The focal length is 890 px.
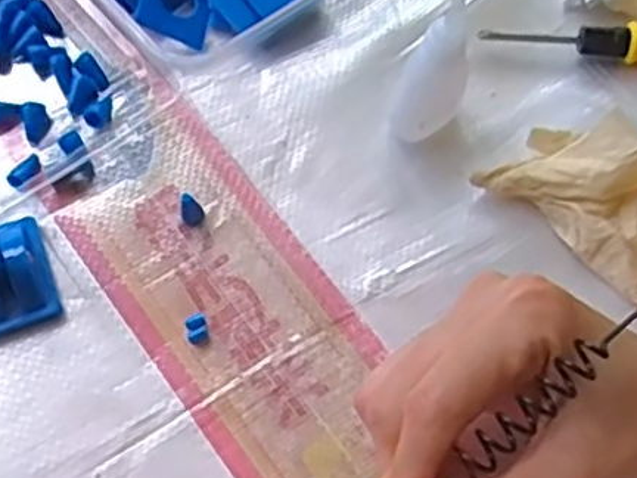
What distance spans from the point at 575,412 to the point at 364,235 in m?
0.129

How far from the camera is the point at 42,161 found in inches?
14.85

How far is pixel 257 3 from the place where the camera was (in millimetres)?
399

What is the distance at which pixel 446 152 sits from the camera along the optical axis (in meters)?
0.387

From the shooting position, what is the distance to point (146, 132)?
386 millimetres

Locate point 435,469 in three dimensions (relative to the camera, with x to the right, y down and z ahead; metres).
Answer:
(0.034, 0.067, 0.259)

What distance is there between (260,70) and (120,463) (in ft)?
0.591

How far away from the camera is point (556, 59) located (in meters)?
0.405

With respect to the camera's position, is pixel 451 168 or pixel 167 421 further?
pixel 451 168

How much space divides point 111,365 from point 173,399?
0.028 metres

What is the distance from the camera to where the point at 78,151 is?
37.7 centimetres

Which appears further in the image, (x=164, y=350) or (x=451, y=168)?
(x=451, y=168)

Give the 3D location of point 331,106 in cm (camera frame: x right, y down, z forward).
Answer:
(0.6, -5.8, 39.4)

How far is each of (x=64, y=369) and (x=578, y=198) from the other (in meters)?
0.211

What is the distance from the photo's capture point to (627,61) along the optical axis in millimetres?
403

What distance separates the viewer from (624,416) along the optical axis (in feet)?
0.893

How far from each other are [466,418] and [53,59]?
0.248m

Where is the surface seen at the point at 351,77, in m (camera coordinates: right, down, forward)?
(0.015, -0.072, 0.401)

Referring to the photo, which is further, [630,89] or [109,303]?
[630,89]

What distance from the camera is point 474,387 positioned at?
25.9 centimetres

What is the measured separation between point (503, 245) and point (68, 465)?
0.618 feet
